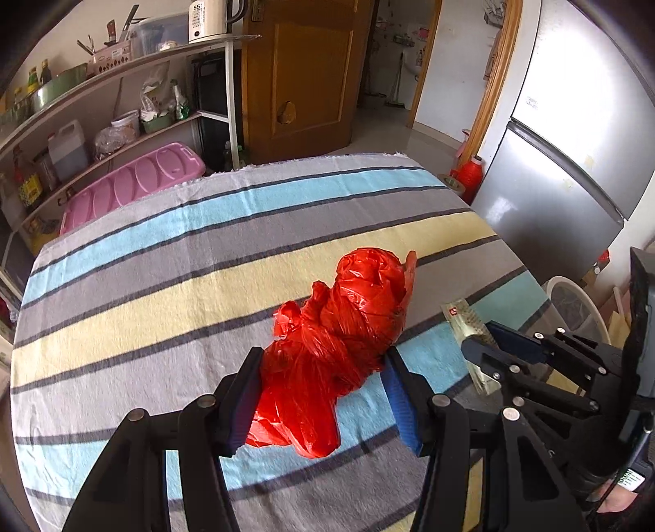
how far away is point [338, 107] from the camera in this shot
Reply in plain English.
I'd say 119.3cm.
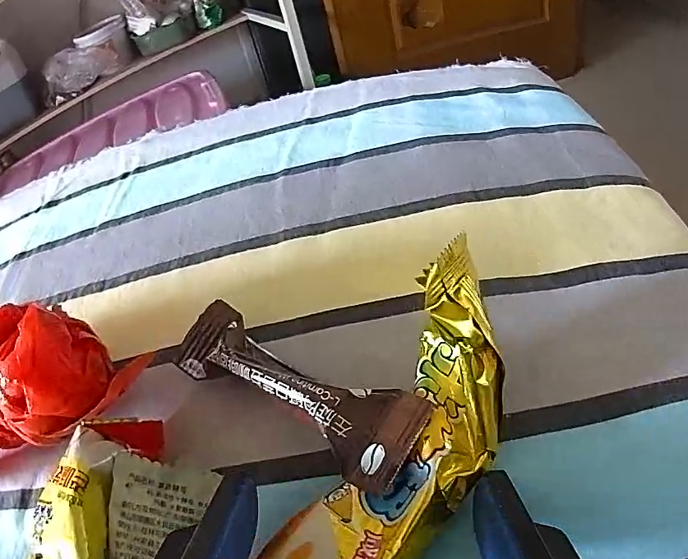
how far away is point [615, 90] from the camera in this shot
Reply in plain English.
I'd say 132.9cm.
